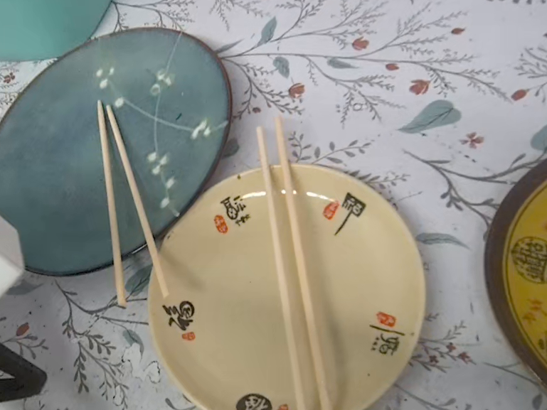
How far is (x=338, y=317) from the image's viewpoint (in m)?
0.276

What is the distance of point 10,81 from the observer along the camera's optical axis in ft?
1.472

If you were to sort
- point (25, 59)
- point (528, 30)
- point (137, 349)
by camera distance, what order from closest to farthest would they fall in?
point (137, 349) → point (528, 30) → point (25, 59)

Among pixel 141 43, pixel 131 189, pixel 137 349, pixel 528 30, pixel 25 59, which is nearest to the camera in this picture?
pixel 137 349

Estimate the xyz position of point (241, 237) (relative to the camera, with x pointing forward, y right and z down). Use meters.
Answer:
(0.310, -0.023, 0.020)

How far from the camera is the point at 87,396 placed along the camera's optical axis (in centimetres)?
27.5

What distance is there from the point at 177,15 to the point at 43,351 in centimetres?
30.0

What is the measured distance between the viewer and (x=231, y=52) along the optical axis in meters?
0.401

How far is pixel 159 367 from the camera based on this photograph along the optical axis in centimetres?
27.9

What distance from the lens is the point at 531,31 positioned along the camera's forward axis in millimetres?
356

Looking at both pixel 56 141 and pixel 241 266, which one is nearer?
pixel 241 266

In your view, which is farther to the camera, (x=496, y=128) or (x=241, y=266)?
(x=496, y=128)

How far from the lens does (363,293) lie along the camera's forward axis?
281mm

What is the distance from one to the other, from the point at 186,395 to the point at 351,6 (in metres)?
0.296

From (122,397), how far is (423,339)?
0.558 ft

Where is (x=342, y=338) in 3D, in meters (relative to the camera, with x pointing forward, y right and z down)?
(0.269, 0.033, 0.067)

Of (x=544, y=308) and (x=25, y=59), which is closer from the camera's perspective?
(x=544, y=308)

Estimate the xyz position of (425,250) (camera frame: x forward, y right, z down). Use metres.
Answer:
(0.292, 0.078, 0.024)

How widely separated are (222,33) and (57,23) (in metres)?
0.155

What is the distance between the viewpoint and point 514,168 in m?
0.309

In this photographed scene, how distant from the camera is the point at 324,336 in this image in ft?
0.891

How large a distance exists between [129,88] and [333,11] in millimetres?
168

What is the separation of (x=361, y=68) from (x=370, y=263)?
0.143 metres
